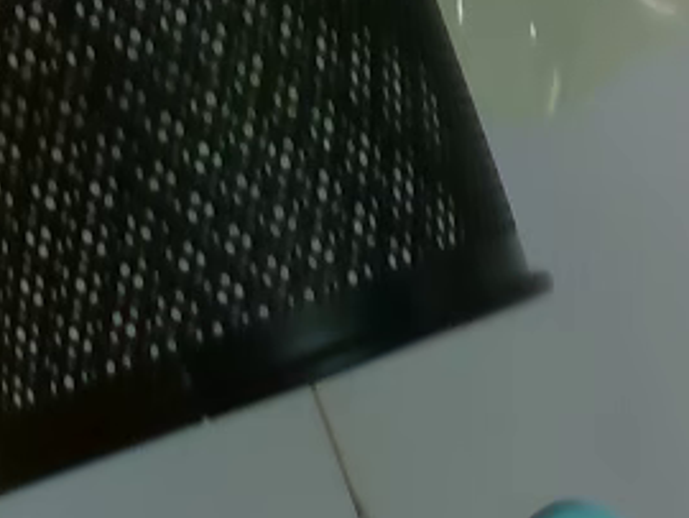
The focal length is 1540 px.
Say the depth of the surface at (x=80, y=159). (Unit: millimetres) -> The surface at (x=80, y=159) sits about 165 millimetres away.
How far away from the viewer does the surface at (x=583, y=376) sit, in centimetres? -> Around 63.9 centimetres.
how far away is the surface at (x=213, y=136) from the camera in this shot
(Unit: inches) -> I'd estimate 6.5 inches.
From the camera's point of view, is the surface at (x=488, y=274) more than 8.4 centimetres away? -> Yes.
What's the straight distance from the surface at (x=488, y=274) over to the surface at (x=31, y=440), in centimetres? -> My estimate is 5.5 centimetres.
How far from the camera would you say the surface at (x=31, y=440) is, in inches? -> It's roughly 6.6 inches from the lens.
